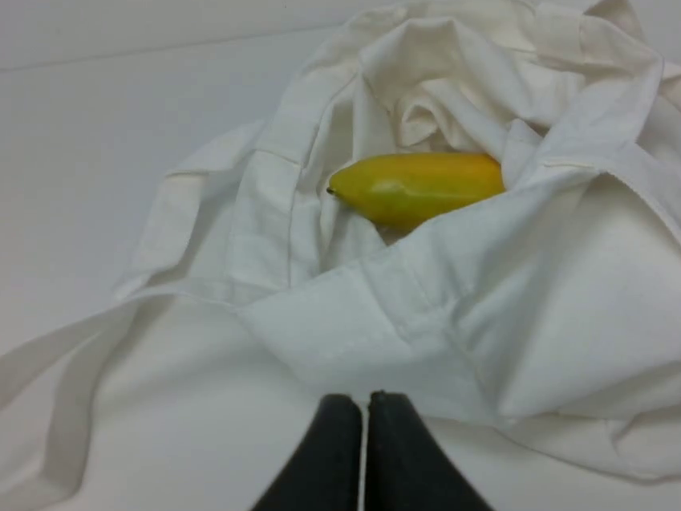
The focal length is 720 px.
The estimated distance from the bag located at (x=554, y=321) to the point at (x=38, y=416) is 206 mm.
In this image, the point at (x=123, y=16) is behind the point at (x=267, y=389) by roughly 248 mm.
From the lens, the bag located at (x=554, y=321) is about 243 mm away.
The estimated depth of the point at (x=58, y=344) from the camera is 279 mm.
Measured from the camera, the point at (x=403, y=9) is 356 mm away.
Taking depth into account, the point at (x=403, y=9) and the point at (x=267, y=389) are 194 mm apart.
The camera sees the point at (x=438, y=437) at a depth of 273 mm.
